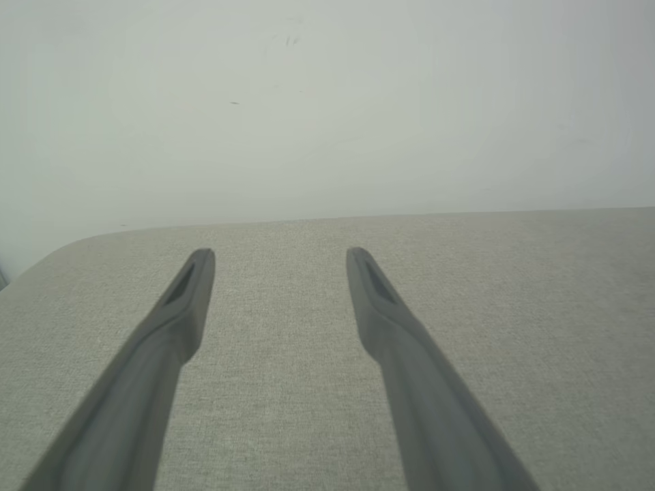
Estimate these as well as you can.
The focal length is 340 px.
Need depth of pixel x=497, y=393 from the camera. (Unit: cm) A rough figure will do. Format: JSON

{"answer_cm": 24}

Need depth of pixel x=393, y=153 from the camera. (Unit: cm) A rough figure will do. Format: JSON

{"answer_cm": 65}

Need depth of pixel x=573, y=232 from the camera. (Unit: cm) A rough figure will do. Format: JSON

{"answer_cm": 45}

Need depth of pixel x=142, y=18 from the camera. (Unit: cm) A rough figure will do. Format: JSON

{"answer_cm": 50}

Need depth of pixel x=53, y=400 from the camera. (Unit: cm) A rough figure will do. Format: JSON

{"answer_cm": 23}

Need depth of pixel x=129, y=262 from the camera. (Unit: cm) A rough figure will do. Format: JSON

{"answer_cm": 40}

